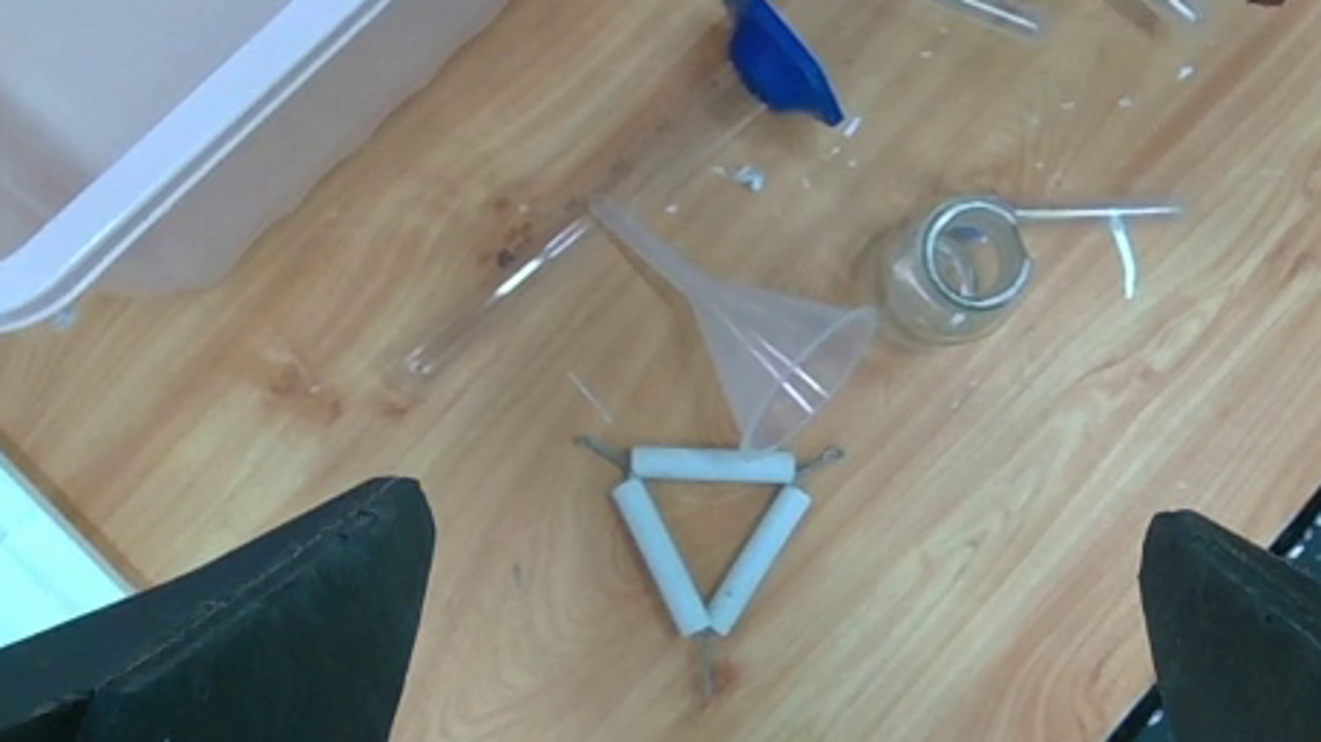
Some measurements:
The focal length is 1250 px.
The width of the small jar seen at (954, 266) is 46 millimetres.
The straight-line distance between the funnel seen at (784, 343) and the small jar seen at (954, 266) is 65 millimetres.
